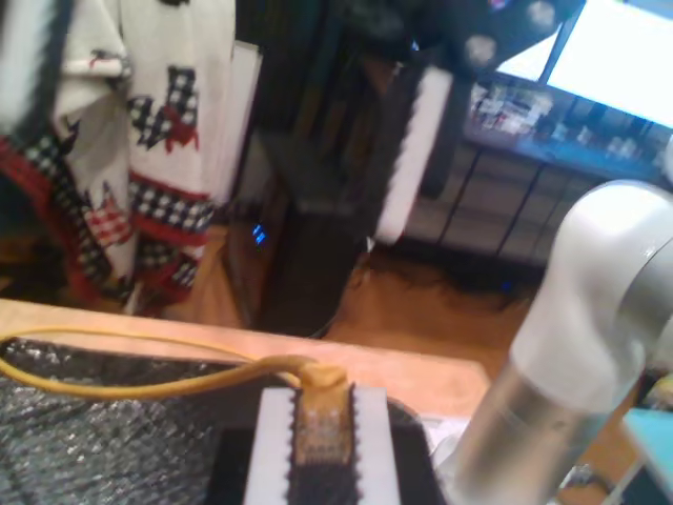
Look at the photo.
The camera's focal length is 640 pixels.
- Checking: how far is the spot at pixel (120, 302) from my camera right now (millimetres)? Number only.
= 1304
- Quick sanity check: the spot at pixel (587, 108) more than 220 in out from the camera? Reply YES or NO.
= NO
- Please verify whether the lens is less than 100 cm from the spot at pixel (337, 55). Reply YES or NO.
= NO
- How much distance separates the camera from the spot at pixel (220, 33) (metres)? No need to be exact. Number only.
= 1.05
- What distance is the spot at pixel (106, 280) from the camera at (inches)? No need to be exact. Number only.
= 48
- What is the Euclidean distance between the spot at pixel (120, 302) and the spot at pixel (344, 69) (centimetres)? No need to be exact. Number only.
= 133
